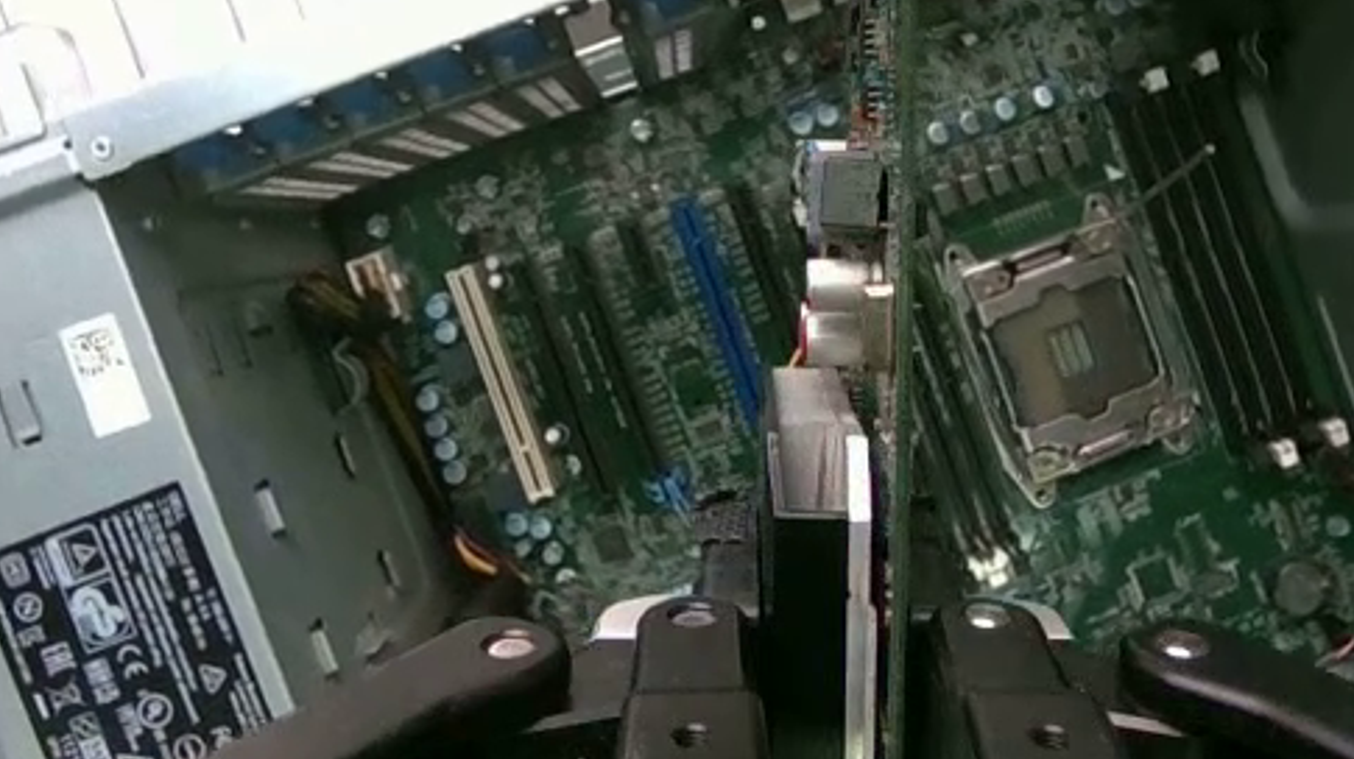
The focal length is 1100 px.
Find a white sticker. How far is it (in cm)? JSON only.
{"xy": [96, 350], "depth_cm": 24.6}
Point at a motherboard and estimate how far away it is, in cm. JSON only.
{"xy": [593, 274], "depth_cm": 39.4}
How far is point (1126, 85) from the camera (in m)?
0.41
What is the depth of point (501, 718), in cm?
9.7
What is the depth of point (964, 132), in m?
0.40
